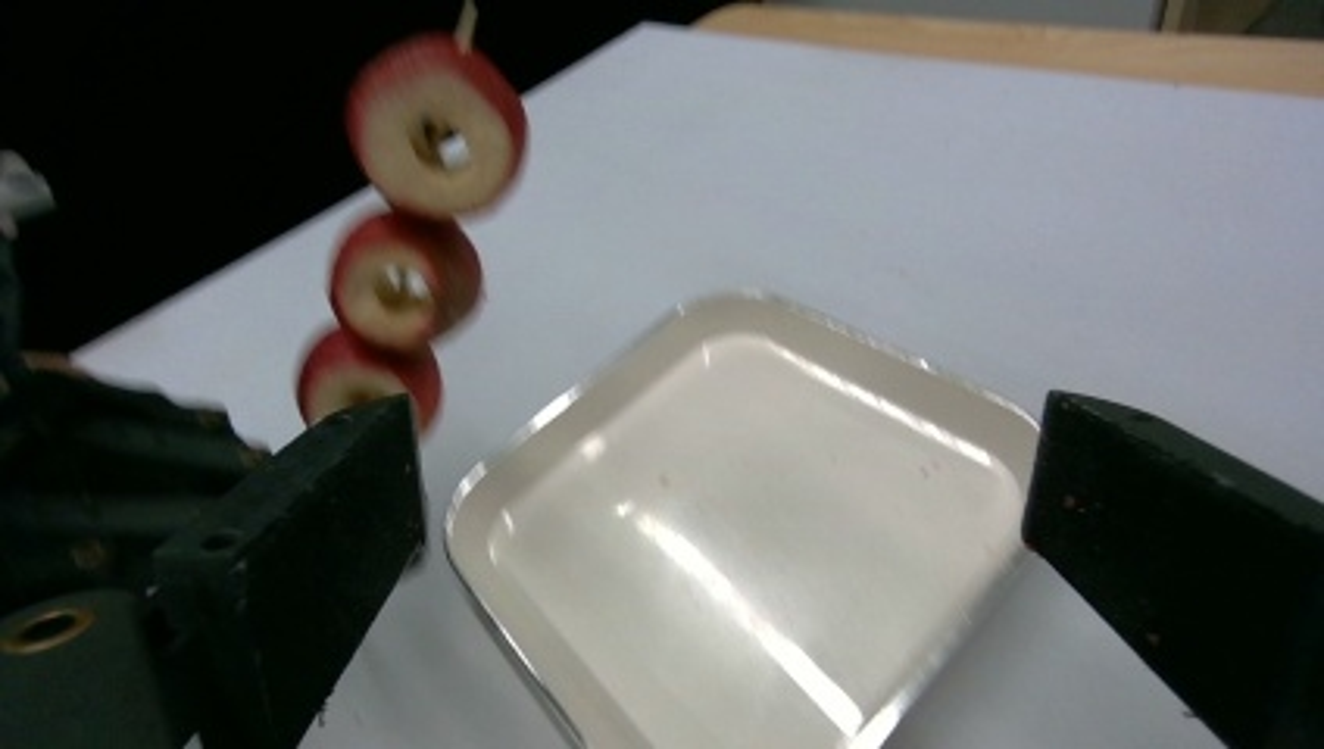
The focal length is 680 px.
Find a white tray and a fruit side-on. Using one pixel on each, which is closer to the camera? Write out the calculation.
White tray: at (732, 538), depth ≈ 21.1 cm
Fruit side-on: at (435, 113), depth ≈ 12.4 cm
Depths: 12.4 < 21.1
Closer: fruit side-on
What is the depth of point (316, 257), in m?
0.446
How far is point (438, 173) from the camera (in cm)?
12.8
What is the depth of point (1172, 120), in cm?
29.7
